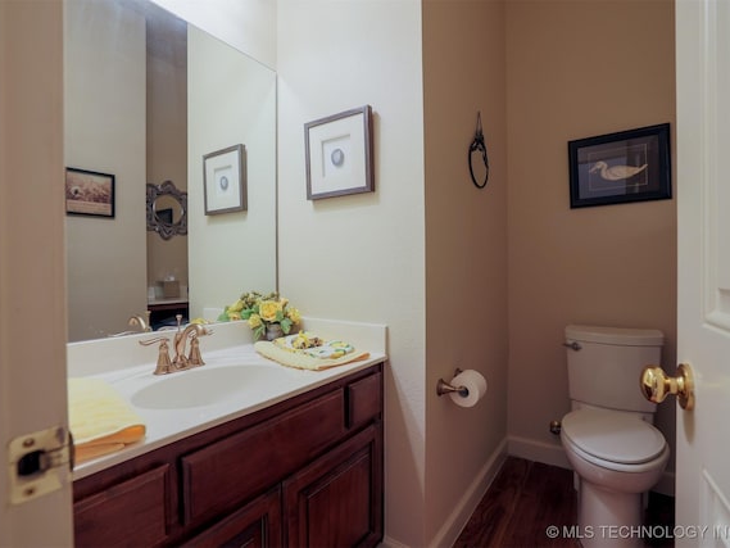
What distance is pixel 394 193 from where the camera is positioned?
1.34 meters

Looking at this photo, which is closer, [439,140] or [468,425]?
[439,140]

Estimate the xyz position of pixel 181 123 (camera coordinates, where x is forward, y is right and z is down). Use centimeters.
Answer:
(146, -74, -61)

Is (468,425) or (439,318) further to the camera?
(468,425)

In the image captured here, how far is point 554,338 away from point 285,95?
192cm

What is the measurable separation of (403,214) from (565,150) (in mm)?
1275

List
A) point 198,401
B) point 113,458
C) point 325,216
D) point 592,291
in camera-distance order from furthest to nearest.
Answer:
point 592,291 > point 325,216 > point 198,401 > point 113,458

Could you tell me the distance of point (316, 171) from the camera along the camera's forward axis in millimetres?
1543

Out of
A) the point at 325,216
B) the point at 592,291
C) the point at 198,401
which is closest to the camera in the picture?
the point at 198,401

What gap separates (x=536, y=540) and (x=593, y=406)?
2.18 feet

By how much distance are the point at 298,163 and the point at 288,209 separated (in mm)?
217

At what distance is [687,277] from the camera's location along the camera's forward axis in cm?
58

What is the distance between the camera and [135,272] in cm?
129

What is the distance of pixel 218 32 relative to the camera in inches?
60.3

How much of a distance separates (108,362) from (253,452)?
63 centimetres

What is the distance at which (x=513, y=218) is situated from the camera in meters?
2.14

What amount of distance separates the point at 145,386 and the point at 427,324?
93 centimetres

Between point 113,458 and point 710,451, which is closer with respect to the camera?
point 710,451

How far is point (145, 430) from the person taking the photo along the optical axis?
760 millimetres

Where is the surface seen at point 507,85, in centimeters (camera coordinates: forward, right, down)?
(214, 86, -114)

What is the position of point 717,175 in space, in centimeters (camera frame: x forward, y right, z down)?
(48, 48, -13)

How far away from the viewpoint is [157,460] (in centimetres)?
75

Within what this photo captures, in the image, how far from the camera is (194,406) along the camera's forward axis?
3.90 feet
